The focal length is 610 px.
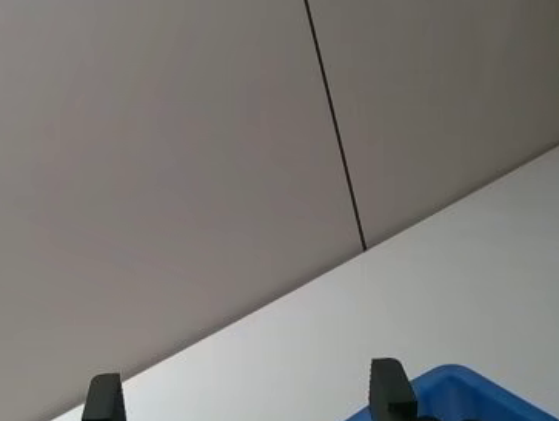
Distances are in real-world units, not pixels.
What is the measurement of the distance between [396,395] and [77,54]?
15.93 inches

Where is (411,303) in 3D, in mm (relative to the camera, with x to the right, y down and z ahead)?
(118, 83, 568)

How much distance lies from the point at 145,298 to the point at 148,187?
103mm

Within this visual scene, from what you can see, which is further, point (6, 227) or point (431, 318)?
point (431, 318)

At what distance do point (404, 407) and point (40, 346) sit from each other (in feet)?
1.366

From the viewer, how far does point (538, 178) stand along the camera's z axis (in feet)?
2.430

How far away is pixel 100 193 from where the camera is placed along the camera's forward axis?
511mm

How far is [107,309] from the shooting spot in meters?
0.534

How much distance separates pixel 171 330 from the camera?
0.573 meters

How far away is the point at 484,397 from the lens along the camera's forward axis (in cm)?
34.6

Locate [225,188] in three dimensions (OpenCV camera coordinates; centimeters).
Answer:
(-5.2, -2.1, 57.3)

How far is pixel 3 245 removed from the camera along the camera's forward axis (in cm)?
47.6

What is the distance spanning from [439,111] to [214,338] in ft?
1.151

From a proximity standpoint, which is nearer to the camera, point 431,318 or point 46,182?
point 46,182

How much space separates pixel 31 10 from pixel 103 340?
0.290 meters

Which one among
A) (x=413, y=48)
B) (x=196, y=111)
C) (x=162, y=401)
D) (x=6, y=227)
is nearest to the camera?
(x=6, y=227)

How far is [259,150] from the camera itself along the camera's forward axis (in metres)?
0.584

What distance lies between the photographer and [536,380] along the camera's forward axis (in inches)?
17.89

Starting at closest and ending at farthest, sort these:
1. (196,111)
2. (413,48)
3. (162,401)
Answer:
(162,401)
(196,111)
(413,48)

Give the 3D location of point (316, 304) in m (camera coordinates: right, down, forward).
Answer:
(0.034, 0.090, 0.597)

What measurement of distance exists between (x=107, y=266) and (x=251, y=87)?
0.211m

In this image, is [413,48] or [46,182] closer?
[46,182]

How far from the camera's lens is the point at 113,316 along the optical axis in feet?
1.766
